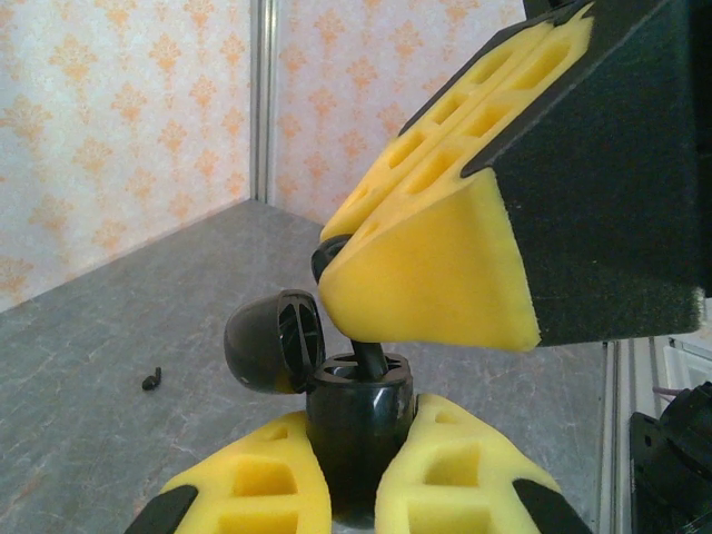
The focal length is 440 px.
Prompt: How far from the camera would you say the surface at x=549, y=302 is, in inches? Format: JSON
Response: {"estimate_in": 2.9}

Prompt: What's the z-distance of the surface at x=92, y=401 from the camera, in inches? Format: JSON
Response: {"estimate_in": 18.1}

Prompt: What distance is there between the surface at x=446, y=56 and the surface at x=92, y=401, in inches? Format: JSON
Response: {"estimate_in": 26.2}

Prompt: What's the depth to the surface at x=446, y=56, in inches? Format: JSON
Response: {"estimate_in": 26.4}

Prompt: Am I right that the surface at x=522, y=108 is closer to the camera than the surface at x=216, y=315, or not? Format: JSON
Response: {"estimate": true}

